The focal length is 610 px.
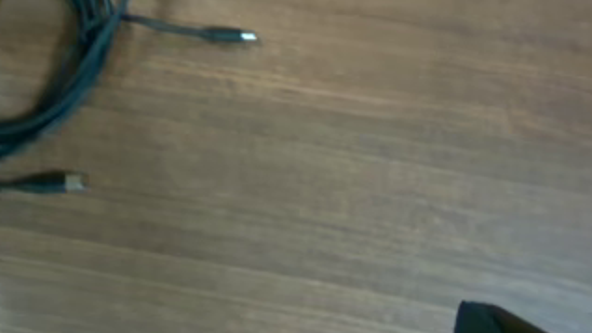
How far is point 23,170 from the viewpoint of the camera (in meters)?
0.276

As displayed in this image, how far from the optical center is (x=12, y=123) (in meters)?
0.270

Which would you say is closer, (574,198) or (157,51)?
(157,51)

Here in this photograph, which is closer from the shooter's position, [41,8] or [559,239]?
[41,8]

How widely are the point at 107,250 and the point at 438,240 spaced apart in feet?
0.514

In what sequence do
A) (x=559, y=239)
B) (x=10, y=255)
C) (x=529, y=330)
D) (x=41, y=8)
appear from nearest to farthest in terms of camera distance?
(x=529, y=330), (x=10, y=255), (x=41, y=8), (x=559, y=239)

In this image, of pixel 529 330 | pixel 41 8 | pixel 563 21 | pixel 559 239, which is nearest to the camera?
pixel 529 330

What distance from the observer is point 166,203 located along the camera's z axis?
0.940ft

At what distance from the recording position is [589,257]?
320mm

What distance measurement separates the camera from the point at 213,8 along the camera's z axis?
1.009 ft

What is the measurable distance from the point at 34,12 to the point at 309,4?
0.144 meters

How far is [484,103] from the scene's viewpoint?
325 mm

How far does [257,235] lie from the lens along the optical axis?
292 millimetres

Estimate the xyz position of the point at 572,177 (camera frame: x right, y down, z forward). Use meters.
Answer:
(0.131, 0.004, 0.326)

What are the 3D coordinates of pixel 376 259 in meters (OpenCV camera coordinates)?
(0.036, 0.043, 0.301)

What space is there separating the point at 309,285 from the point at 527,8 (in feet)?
0.607

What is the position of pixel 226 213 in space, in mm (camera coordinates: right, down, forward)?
(-34, 22, 291)

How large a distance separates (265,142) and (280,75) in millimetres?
36

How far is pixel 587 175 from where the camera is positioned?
0.327 metres

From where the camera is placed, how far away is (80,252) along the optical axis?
0.275m

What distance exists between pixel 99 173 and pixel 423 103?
0.165 meters

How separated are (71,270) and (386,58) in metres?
0.188

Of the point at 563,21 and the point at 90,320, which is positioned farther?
the point at 563,21
